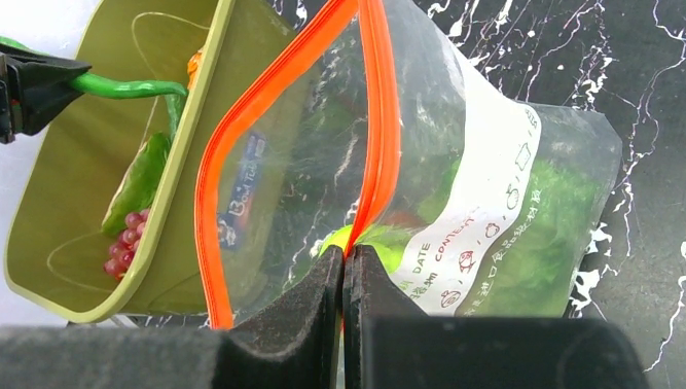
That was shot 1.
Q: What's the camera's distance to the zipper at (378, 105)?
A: 12.9 cm
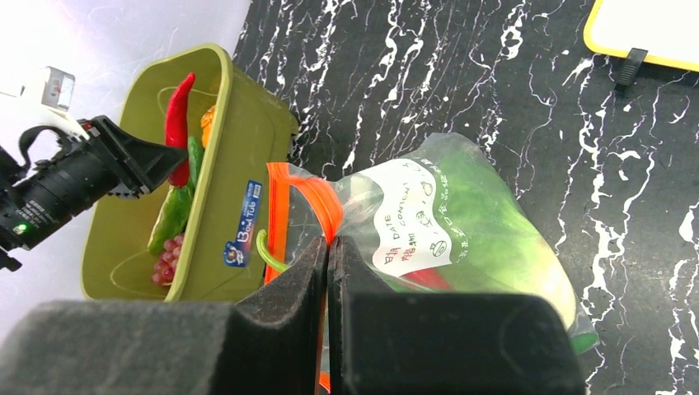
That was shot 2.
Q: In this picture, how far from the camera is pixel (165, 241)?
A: 54.4 cm
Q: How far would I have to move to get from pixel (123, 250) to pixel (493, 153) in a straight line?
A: 58.2 cm
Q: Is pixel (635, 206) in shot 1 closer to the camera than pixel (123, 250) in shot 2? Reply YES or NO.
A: YES
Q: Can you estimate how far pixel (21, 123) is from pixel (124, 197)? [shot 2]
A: 28.5 cm
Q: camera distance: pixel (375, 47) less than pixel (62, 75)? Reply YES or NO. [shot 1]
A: YES
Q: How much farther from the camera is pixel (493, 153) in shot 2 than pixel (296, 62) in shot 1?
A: 22.0 cm
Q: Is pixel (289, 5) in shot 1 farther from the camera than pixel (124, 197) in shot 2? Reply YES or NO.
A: YES
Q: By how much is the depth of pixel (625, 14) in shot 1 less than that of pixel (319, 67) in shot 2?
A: 23.6 cm
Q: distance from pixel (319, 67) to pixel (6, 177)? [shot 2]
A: 42.9 cm
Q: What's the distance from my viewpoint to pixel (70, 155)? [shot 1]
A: 56.1 cm
